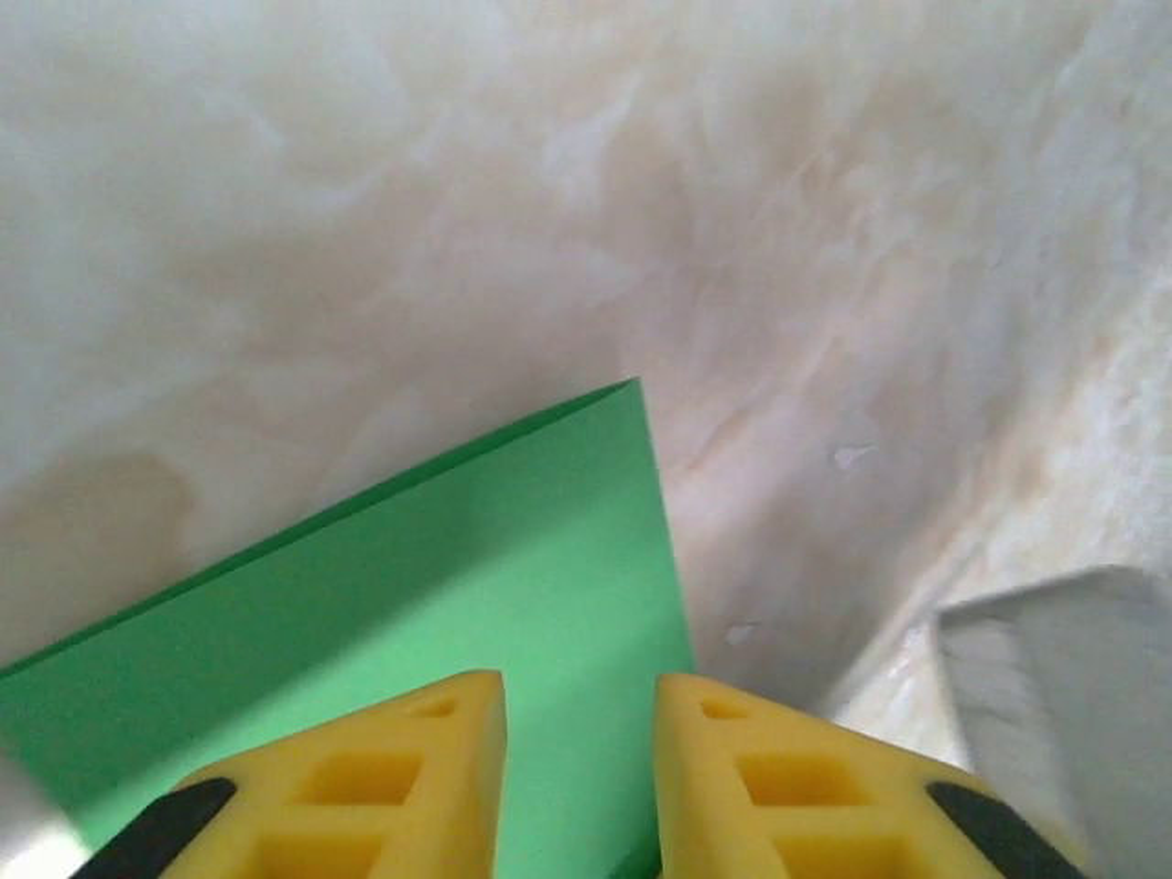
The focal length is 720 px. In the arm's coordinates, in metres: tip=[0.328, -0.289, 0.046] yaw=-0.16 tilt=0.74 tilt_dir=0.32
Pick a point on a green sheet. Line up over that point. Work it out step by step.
Green sheet: pixel (515, 557)
Where the gripper would land: (457, 631)
Offset right in the image ≈ 0.011 m
Offset up in the image ≈ 0.011 m
Image right, in the arm's axes = (cos(yaw), sin(yaw)) = (cos(-0.16), sin(-0.16)) = (0.987, -0.159)
Image up, in the arm's axes = (-sin(yaw), cos(yaw)) = (0.159, 0.987)
Move = offset right * image right + offset up * image up = 0.011 * (0.987, -0.159) + 0.011 * (0.159, 0.987) = (0.013, 0.009) m
Goal = tip + move = (0.328, -0.289) + (0.013, 0.009) = (0.341, -0.280) m
Length of the move = sqrt(0.013^2 + 0.009^2) = 0.016 m
Already lined up (within 0.02 m)? 0.016 < 0.02, so yes
